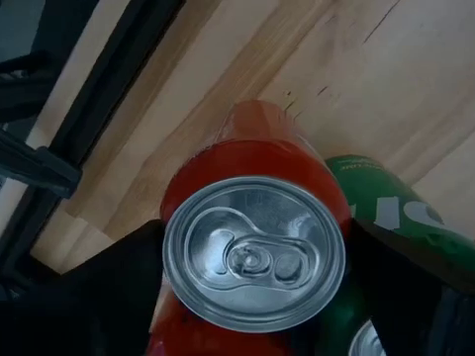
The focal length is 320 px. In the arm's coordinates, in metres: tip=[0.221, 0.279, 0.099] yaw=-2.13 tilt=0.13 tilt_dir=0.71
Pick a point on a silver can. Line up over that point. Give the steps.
Silver can: pixel (253, 248)
Where the gripper would land: (251, 236)
Gap right in the picture: about 0.001 m
Gap up in the picture: about 0.006 m (measured parallel to the ground, though from here the point appears below the landing spot)
Picture right, in the arm's axes = (cos(yaw), sin(yaw)) = (cos(-2.13), sin(-2.13)) = (-0.531, -0.848)
Picture up, in the arm's axes = (-sin(yaw), cos(yaw)) = (0.848, -0.531)
Move = gap right * picture right + gap up * picture up = 0.001 * (-0.531, -0.848) + 0.006 * (0.848, -0.531) = (0.005, -0.004) m
Goal = tip + move = (0.221, 0.279) + (0.005, -0.004) = (0.226, 0.275) m
Distance to move = sqrt(0.005^2 + (-0.004)^2) = 0.006 m
Already lined up (within 0.02 m)? 0.006 < 0.02, so yes
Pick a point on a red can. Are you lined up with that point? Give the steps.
Red can: pixel (260, 147)
Where the gripper would land: (251, 236)
Gap right in the picture: about 0.002 m
Gap up in the picture: about 0.033 m
Picture right, in the arm's axes = (cos(yaw), sin(yaw)) = (cos(-2.13), sin(-2.13)) = (-0.531, -0.848)
Picture up, in the arm's axes = (-sin(yaw), cos(yaw)) = (0.848, -0.531)
Move = gap right * picture right + gap up * picture up = 0.002 * (-0.531, -0.848) + 0.033 * (0.848, -0.531) = (0.027, -0.019) m
Goal = tip + move = (0.221, 0.279) + (0.027, -0.019) = (0.248, 0.260) m
Distance to move = sqrt(0.027^2 + (-0.019)^2) = 0.033 m
Lined up (within 0.02 m)? 0.033 >= 0.02, so no
